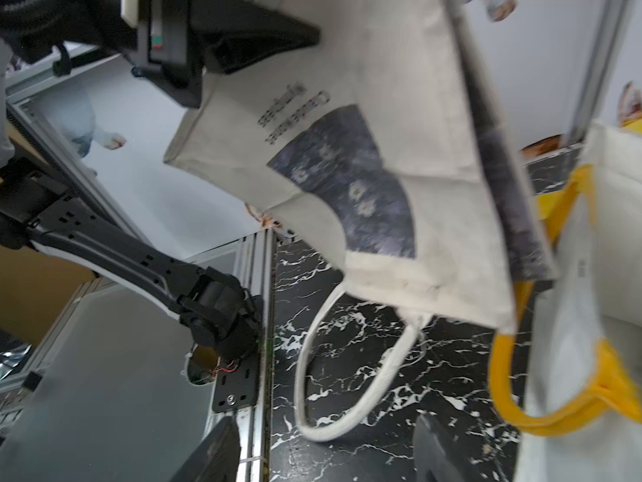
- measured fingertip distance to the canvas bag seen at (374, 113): 203mm
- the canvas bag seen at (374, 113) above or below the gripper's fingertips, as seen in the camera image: above
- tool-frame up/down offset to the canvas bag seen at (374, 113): up by 84mm
